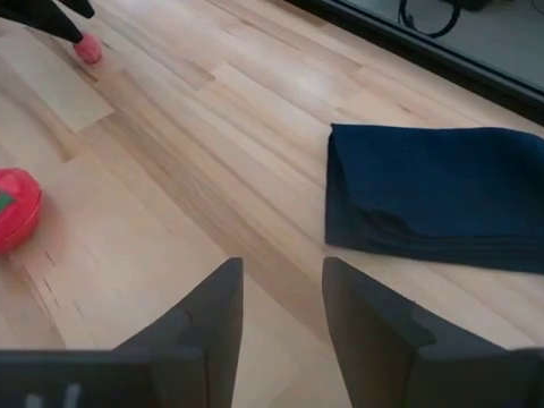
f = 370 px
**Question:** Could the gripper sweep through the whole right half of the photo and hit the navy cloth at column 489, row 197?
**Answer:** yes

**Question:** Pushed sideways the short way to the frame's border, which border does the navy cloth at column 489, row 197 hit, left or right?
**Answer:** right

